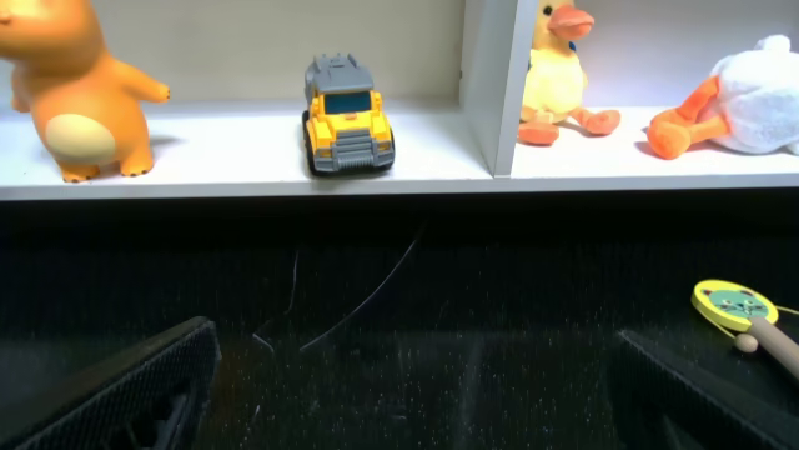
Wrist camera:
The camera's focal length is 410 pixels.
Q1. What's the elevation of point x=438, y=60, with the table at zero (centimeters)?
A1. 13.1

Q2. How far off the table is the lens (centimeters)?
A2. 23.1

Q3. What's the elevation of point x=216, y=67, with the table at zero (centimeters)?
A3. 12.9

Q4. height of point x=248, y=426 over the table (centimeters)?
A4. 0.0

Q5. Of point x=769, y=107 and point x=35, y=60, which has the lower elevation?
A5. point x=769, y=107

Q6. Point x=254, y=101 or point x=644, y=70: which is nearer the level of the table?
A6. point x=254, y=101

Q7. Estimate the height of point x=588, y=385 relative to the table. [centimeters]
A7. 0.0

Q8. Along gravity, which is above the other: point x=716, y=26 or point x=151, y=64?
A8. point x=716, y=26

